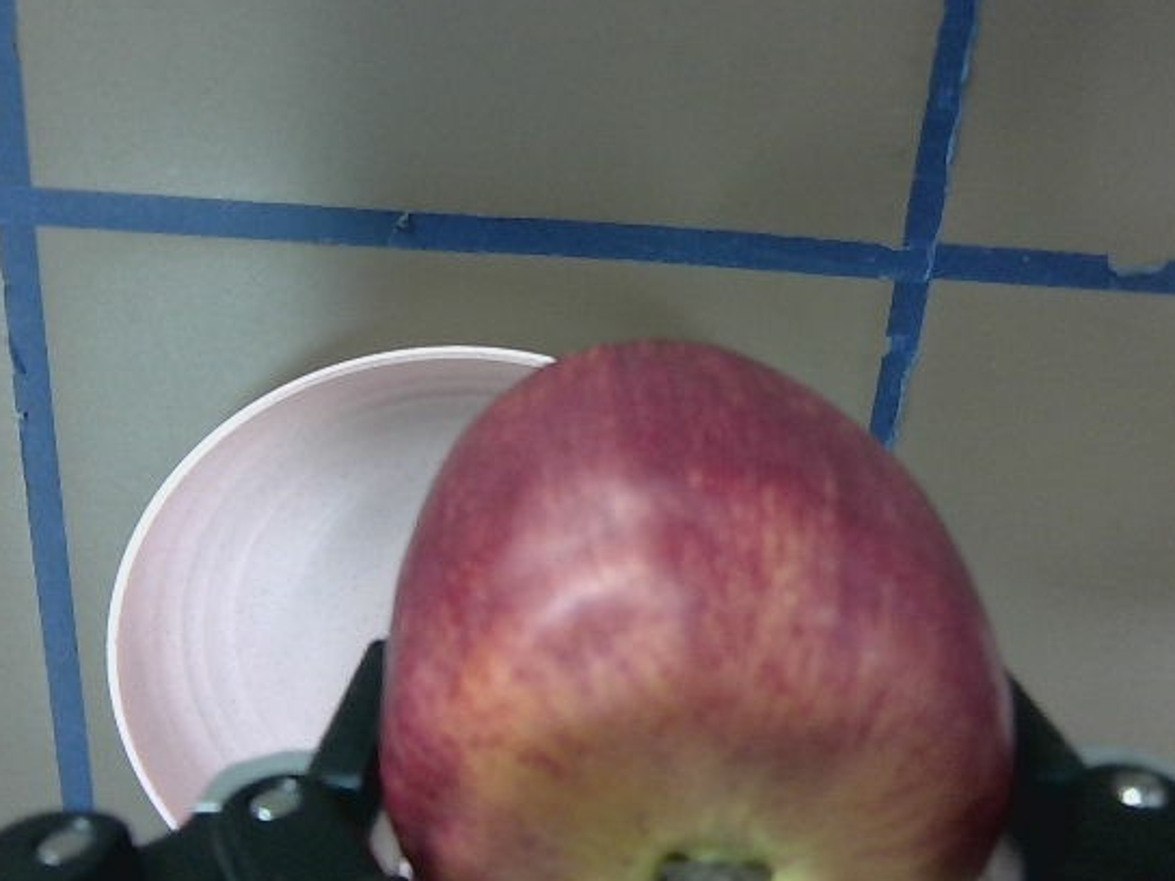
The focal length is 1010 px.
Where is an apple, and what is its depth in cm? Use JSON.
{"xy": [698, 715], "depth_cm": 9.0}
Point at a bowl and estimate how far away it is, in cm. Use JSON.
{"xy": [251, 597], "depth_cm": 29.1}
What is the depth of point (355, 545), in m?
0.290
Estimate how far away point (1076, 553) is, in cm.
30.7
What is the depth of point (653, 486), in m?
0.098
